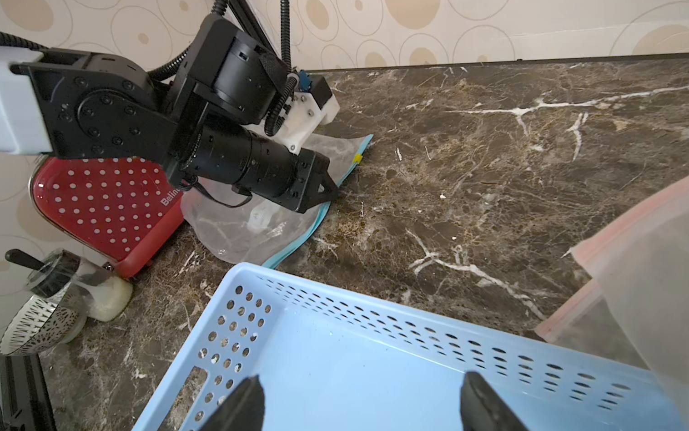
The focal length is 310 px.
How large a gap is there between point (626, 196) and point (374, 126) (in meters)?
0.331

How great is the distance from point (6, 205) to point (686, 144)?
0.937 meters

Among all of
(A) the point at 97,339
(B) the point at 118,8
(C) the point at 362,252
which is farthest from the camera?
(B) the point at 118,8

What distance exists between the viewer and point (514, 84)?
0.410 meters

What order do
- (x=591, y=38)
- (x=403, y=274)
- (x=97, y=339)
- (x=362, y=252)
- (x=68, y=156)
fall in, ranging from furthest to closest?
1. (x=97, y=339)
2. (x=591, y=38)
3. (x=362, y=252)
4. (x=403, y=274)
5. (x=68, y=156)

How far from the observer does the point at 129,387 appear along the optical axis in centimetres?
40.1

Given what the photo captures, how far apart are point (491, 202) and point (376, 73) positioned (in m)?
0.374

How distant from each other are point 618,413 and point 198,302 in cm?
44.7

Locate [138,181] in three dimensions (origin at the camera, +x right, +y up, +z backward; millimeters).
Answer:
(-323, 49, -499)

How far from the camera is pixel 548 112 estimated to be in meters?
0.358

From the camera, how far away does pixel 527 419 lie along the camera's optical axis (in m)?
0.209

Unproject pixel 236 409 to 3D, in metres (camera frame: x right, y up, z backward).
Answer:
(-0.027, -0.046, -0.079)

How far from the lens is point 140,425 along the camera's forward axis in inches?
10.02

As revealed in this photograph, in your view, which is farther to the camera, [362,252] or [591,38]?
[591,38]

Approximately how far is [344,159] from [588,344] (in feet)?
1.186

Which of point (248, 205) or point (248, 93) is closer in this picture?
point (248, 93)

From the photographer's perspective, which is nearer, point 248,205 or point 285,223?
point 285,223

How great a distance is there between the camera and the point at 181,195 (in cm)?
54.3

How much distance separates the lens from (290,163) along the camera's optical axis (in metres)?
0.337

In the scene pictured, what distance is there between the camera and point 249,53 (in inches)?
9.79

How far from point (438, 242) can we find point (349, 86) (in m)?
0.397

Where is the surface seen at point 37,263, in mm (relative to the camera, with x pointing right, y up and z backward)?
(-415, -61, -436)

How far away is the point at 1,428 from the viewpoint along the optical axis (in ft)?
1.448
